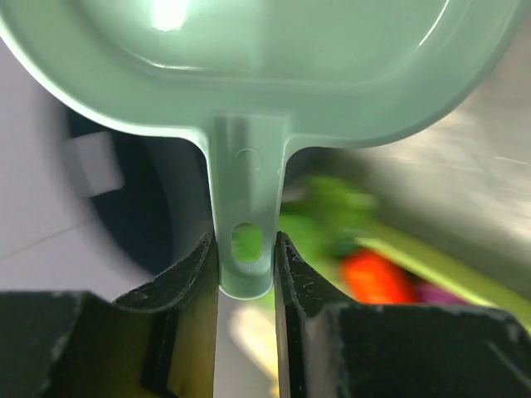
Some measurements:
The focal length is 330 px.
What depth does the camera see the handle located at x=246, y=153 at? 10.7 cm
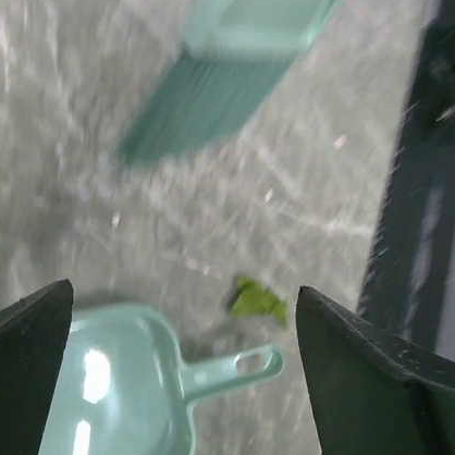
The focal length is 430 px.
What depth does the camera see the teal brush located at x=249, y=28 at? 15.7 cm
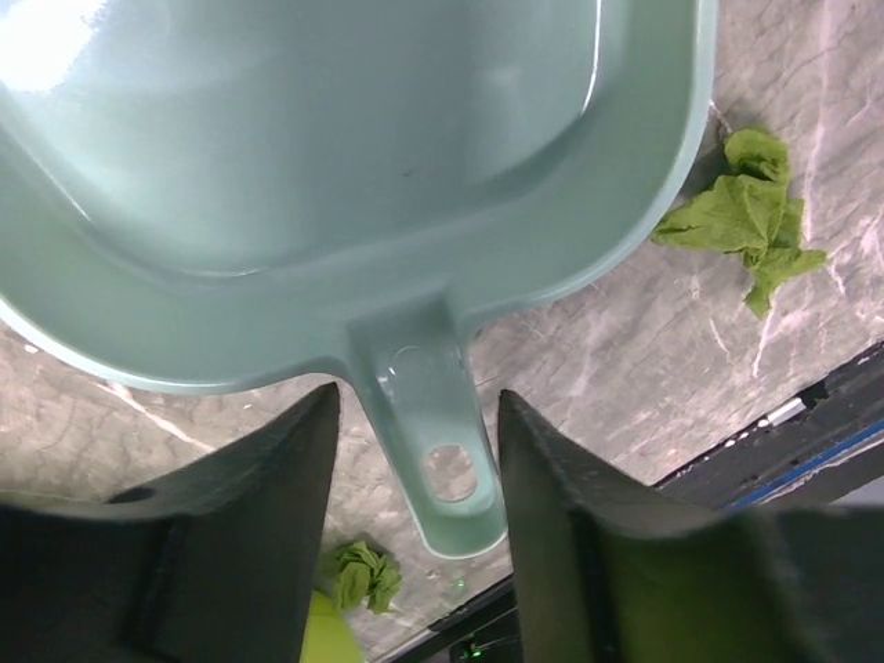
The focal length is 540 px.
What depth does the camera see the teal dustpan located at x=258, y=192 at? 12.3 cm
